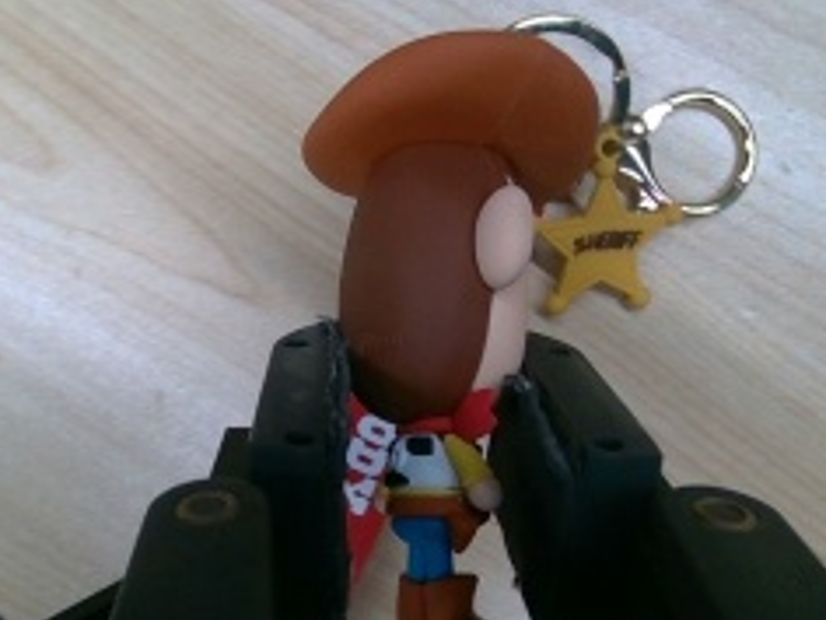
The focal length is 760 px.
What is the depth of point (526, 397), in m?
0.094
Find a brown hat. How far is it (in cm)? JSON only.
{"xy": [488, 89], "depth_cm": 9.2}
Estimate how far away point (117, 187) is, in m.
0.149
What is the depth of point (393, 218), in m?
0.098
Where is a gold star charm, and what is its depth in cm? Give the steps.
Location: (600, 239)
Opposite edges: (556, 313), (646, 188)
Apparent span = √((646 − 556)² + (313 − 188)²) = 154 px
Physical span ≈ 2.9 cm
Depth = focal length × physical span ÷ apparent span = 760 × 2.9 ÷ 154 = 14.3 cm
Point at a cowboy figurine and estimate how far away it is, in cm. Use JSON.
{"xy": [449, 138], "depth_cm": 9.7}
